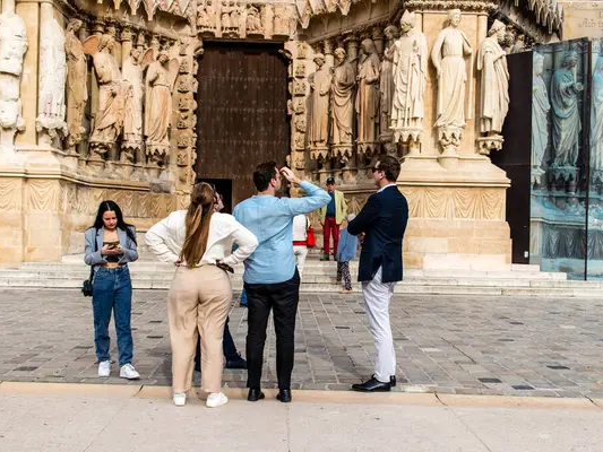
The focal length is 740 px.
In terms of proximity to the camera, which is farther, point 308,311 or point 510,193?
point 510,193

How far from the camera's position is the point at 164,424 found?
183 inches

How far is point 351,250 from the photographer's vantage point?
11684mm

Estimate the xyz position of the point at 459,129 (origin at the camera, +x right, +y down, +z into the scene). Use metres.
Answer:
(2.97, -1.81, 13.93)

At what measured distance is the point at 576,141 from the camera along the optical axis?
13785 millimetres

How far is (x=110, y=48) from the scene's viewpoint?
16087 millimetres

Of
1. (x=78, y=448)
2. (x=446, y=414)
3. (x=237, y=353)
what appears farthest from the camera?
(x=237, y=353)

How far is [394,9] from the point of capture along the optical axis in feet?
51.5

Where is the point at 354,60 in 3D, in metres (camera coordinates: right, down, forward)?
(1.24, -3.85, 17.24)

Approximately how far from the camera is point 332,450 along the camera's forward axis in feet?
13.7

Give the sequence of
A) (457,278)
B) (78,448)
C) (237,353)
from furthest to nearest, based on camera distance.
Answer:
(457,278) > (237,353) > (78,448)

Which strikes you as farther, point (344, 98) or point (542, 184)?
point (344, 98)

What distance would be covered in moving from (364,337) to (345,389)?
91.5 inches

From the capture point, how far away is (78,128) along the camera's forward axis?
15.1 metres

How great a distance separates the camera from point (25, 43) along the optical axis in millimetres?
13512

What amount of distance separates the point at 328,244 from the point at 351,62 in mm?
5242

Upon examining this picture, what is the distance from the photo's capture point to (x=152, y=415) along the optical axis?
484cm

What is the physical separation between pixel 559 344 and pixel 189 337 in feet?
14.6

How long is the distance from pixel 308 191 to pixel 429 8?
9945 mm

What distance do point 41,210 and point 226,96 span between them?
670cm

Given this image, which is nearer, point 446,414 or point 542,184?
point 446,414

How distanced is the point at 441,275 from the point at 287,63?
8008mm

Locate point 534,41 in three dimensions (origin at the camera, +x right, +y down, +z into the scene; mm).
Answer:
(5463, -4336, 17420)
